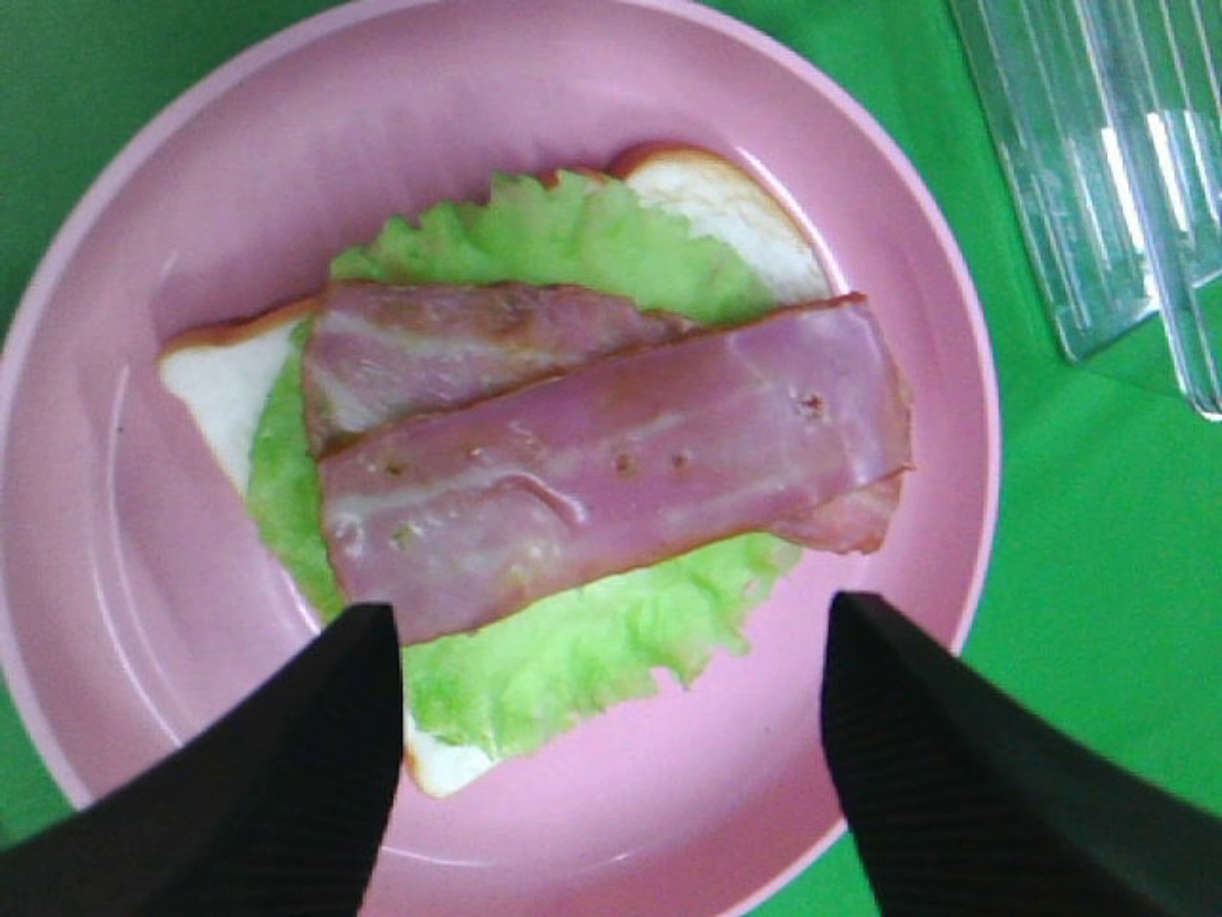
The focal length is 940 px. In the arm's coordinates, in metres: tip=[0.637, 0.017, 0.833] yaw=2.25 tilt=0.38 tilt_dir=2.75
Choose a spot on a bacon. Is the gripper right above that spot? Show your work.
Bacon: at (631, 459)
Going straight down, the gripper lands at: (486, 514)
Offset right in the image ≈ 0.030 m
Offset up in the image ≈ 0.010 m
Image right, in the arm's axes = (cos(yaw), sin(yaw)) = (cos(2.25), sin(2.25)) = (-0.628, 0.778)
Image up, in the arm's axes = (-sin(yaw), cos(yaw)) = (-0.778, -0.628)
Move = offset right × image right + offset up × image up = 0.030 × (-0.628, 0.778) + 0.010 × (-0.778, -0.628) = (-0.027, 0.017) m
Goal = tip + move = (0.637, 0.017) + (-0.027, 0.017) = (0.610, 0.034) m
Length of the move = √((-0.027)² + 0.017²) = 0.032 m
Lined up (within 0.02 m)? 0.032 ≥ 0.02, so no
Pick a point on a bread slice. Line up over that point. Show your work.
Bread slice: at (222, 367)
Going straight down, the gripper lands at: (486, 514)
Offset right in the image ≈ -0.046 m
Offset up in the image ≈ 0.029 m
Image right, in the arm's axes = (cos(yaw), sin(yaw)) = (cos(2.25), sin(2.25)) = (-0.628, 0.778)
Image up, in the arm's axes = (-sin(yaw), cos(yaw)) = (-0.778, -0.628)
Move = offset right × image right + offset up × image up = -0.046 × (-0.628, 0.778) + 0.029 × (-0.778, -0.628) = (0.006, -0.054) m
Goal = tip + move = (0.637, 0.017) + (0.006, -0.054) = (0.643, -0.037) m
Length of the move = √(0.006² + (-0.054)²) = 0.054 m
Lined up before moving (within 0.02 m)? 0.054 ≥ 0.02, so no
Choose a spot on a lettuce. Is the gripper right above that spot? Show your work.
Lettuce: at (516, 682)
Going straight down, the gripper lands at: (486, 514)
Offset right in the image ≈ 0.008 m
Offset up in the image ≈ -0.039 m
Image right, in the arm's axes = (cos(yaw), sin(yaw)) = (cos(2.25), sin(2.25)) = (-0.628, 0.778)
Image up, in the arm's axes = (-sin(yaw), cos(yaw)) = (-0.778, -0.628)
Move = offset right × image right + offset up × image up = 0.008 × (-0.628, 0.778) + (-0.039) × (-0.778, -0.628) = (0.025, 0.031) m
Goal = tip + move = (0.637, 0.017) + (0.025, 0.031) = (0.662, 0.048) m
Length of the move = √(0.025² + 0.031²) = 0.040 m
Lined up (within 0.02 m)? 0.040 ≥ 0.02, so no
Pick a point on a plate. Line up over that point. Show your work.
Plate: at (146, 606)
Going straight down, the gripper lands at: (486, 514)
Offset right in the image ≈ -0.063 m
Offset up in the image ≈ -0.020 m
Image right, in the arm's axes = (cos(yaw), sin(yaw)) = (cos(2.25), sin(2.25)) = (-0.628, 0.778)
Image up, in the arm's axes = (-sin(yaw), cos(yaw)) = (-0.778, -0.628)
Move = offset right × image right + offset up × image up = -0.063 × (-0.628, 0.778) + (-0.020) × (-0.778, -0.628) = (0.055, -0.036) m
Goal = tip + move = (0.637, 0.017) + (0.055, -0.036) = (0.692, -0.019) m
Length of the move = √(0.055² + (-0.036)²) = 0.066 m
Lined up before moving (within 0.02 m)? 0.066 ≥ 0.02, so no
